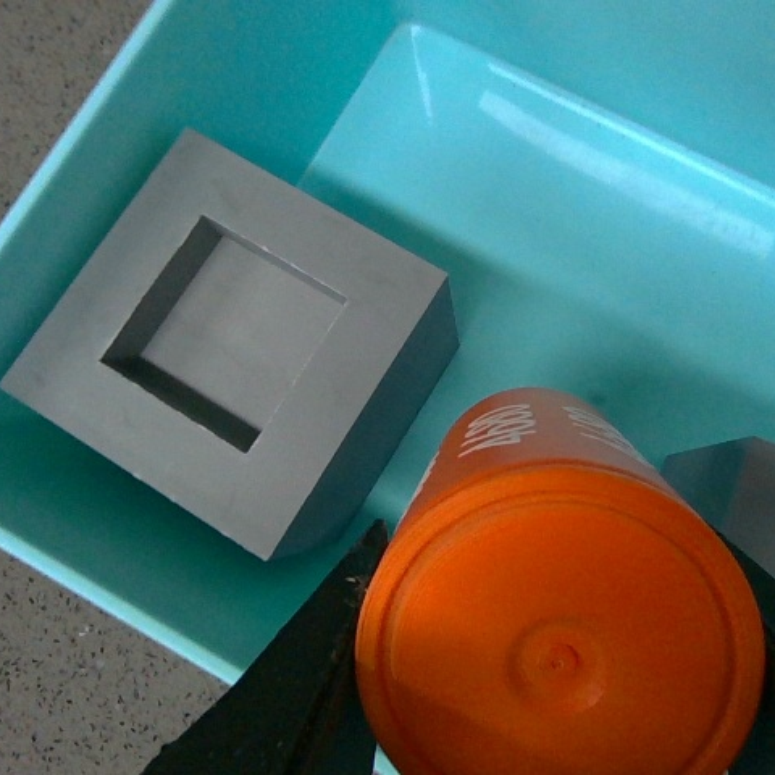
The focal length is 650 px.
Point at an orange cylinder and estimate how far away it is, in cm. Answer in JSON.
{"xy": [559, 625], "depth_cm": 7.1}
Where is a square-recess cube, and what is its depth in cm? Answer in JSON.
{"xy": [247, 347], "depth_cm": 18.6}
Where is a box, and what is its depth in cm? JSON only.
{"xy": [699, 218], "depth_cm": 25.8}
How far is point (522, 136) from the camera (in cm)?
26.6
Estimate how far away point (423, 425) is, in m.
0.248
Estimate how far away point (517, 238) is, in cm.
25.9
